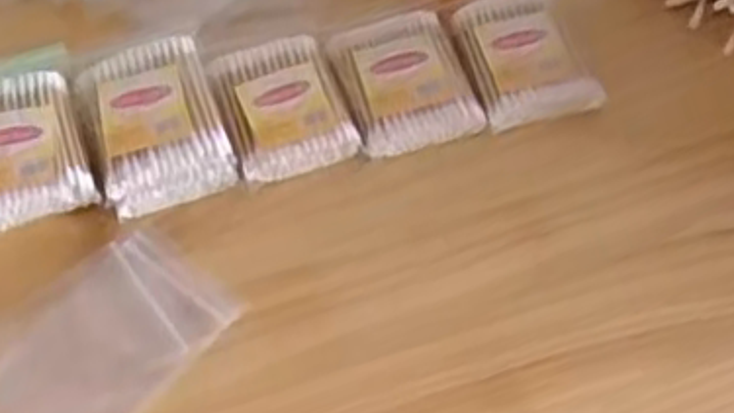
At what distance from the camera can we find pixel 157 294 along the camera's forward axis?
511 mm

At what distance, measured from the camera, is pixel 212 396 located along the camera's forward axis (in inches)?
19.23

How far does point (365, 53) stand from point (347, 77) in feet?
0.061

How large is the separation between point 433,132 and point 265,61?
9.1 centimetres

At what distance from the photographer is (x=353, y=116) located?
0.550 meters

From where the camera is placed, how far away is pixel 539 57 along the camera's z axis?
560mm

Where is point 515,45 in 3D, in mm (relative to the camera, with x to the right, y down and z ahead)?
(73, -79, 565)

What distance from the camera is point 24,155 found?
20.46 inches

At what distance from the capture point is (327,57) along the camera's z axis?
56.9cm

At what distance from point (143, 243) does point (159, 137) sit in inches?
1.93

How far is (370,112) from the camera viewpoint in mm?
549

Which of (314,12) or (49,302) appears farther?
(314,12)

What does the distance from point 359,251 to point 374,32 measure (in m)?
0.125

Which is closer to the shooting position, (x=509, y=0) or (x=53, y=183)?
(x=53, y=183)

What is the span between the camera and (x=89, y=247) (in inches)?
20.66

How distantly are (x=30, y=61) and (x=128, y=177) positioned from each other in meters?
0.091

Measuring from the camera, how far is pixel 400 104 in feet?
1.805

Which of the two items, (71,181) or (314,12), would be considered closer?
(71,181)

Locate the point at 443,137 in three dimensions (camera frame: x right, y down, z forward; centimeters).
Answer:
(3.6, -3.3, 54.5)

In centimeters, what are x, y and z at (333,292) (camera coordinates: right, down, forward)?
(-1.5, 3.8, 50.9)

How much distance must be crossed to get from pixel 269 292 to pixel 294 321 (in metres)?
0.019
